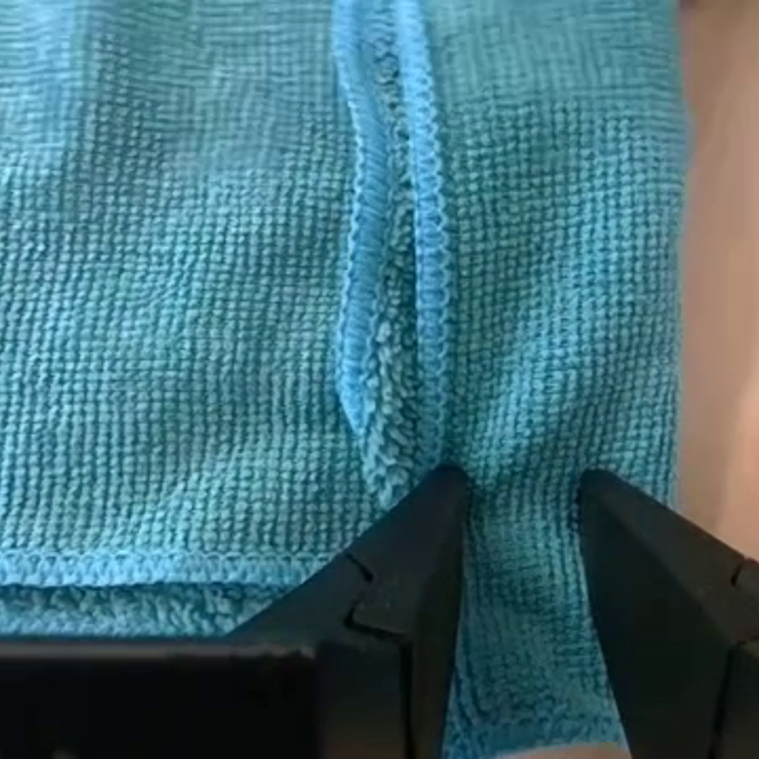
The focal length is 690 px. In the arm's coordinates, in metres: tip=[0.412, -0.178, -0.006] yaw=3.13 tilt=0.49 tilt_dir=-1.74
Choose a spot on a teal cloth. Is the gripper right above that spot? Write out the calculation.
Teal cloth: pixel (235, 249)
Spot straight below the gripper: (534, 504)
Error right in the picture ≈ -0.048 m
Error up in the picture ≈ 0.041 m
Picture right, in the arm's axes = (cos(yaw), sin(yaw)) = (cos(3.13), sin(3.13)) = (-1.000, 0.012)
Picture up, in the arm's axes = (-sin(yaw), cos(yaw)) = (-0.012, -1.000)
Move = error right × picture right + error up × picture up = -0.048 × (-1.000, 0.012) + 0.041 × (-0.012, -1.000) = (0.048, -0.042) m
New position = tip + move = (0.412, -0.178) + (0.048, -0.042) = (0.460, -0.220) m
Distance to move = √(0.048² + (-0.042)²) = 0.064 m
Lined up (within 0.02 m)? 0.064 ≥ 0.02, so no
